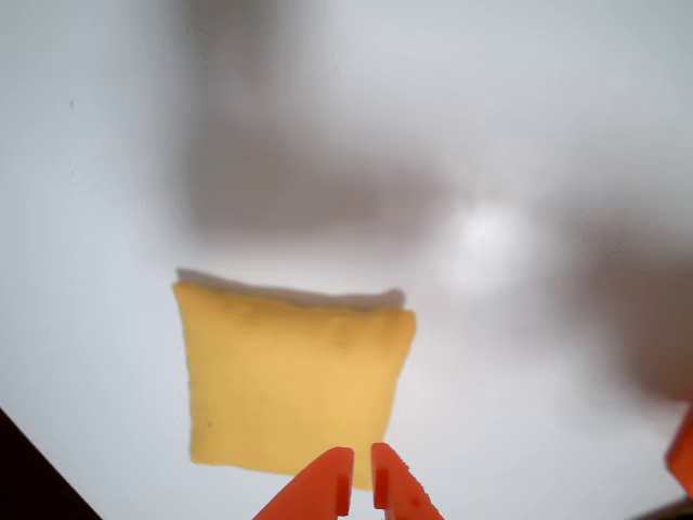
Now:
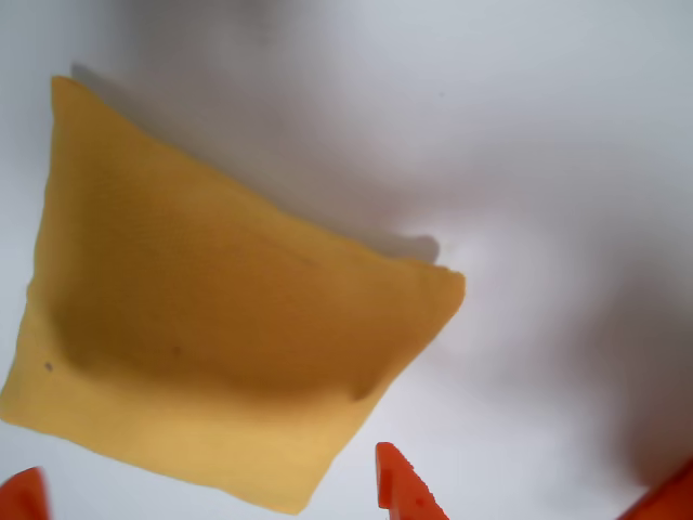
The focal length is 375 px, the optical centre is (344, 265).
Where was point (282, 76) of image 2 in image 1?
[292, 205]
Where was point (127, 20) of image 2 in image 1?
[203, 209]
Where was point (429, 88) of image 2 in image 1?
[381, 177]
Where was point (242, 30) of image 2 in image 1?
[262, 191]
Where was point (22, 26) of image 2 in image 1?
[153, 231]
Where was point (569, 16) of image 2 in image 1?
[454, 97]
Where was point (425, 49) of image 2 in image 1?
[368, 157]
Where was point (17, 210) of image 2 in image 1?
[180, 327]
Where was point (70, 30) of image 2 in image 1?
[178, 225]
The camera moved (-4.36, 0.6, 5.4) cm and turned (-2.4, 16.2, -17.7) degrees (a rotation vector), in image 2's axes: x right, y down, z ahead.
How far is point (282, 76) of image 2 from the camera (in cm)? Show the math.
Match in image 1: (292, 205)
Lens distortion: small
Without the rotation = (292, 205) rotated by (2.4, -16.2, 17.7) degrees = (203, 152)
Shift in x = 203 - 282 = -79 px
Pixels from centre = 203 - 344 = -141 px
Depth = (focal length * move right - pixels from centre * move ahead) / shift = (375 * (-4.36) - (-141) * 5.4) / (-79) = (-1635 - (-761.4)) / (-79) = -873.6 / (-79) = 11.1 cm
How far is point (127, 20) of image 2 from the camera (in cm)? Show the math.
Match in image 1: (203, 209)
Lens distortion: small
Without the rotation = (203, 209) rotated by (2.4, -16.2, 17.7) degrees = (96, 117)
Shift in y = 117 - 20 = 97 px
Pixels from centre = 117 - 265 = -148 px
Depth = (focal length * move down - pixels from centre * move ahead) / shift = (375 * 0.6 - (-148) * 5.4) / 97 = (225 - (-799.2)) / 97 = 1024.2 / 97 = 10.6 cm
